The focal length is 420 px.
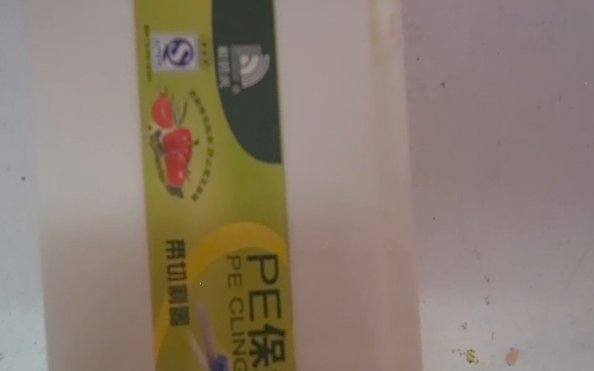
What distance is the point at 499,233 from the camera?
212mm

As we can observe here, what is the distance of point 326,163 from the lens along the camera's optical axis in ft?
0.303

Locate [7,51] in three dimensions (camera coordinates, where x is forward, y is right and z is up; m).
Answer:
(0.167, -0.120, 0.052)

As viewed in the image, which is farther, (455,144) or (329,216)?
(455,144)

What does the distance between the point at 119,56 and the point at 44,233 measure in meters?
0.037

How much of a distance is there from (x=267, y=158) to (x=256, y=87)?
14 millimetres

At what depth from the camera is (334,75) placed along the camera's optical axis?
9.5 centimetres

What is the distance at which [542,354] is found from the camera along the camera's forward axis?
0.210 m

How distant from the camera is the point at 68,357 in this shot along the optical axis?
0.076m

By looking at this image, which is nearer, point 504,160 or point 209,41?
point 209,41

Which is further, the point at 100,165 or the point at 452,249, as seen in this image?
the point at 452,249

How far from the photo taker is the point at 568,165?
0.744 feet

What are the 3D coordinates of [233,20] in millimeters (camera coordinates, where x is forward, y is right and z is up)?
(91, -14, 31)

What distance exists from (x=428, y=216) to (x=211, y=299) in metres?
0.144

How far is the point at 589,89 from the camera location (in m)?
0.235

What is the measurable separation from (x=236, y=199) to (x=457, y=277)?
5.93 inches

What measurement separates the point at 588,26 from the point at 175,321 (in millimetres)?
249

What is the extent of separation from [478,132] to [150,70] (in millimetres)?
174

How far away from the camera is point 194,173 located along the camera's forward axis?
0.085 m

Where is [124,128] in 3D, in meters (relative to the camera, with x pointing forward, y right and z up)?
(0.083, -0.035, 0.011)

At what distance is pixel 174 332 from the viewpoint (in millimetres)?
81
